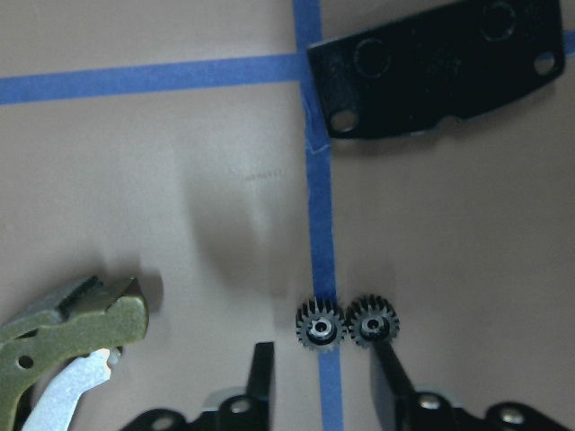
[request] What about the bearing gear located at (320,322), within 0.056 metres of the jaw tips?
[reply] yes
